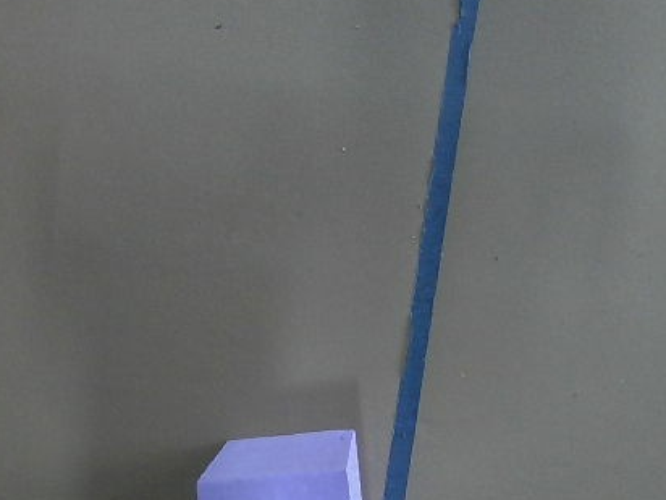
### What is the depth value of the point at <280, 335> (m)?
0.344 m

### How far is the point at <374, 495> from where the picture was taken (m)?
0.344 m

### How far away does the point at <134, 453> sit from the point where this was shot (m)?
0.349 m

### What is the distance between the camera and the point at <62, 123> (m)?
0.347 m

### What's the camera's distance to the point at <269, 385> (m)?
0.345 m

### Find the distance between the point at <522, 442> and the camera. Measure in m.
0.340 m

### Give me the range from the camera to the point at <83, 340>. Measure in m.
0.349 m

